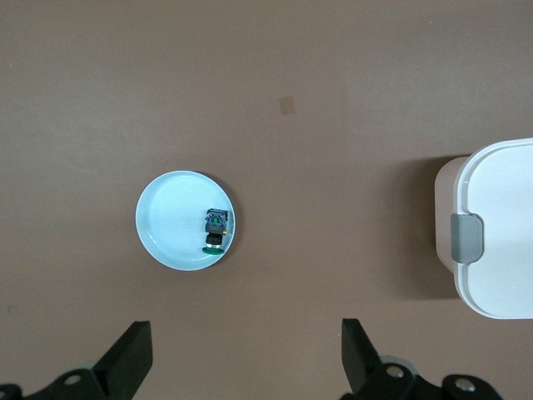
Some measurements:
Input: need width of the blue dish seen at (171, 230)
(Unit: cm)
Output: 18.6 centimetres
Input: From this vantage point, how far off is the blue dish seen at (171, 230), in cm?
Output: 60.0 centimetres
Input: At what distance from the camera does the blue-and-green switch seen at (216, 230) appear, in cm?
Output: 56.8 centimetres
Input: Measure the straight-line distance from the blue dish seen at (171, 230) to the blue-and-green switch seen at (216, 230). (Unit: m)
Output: 0.095 metres
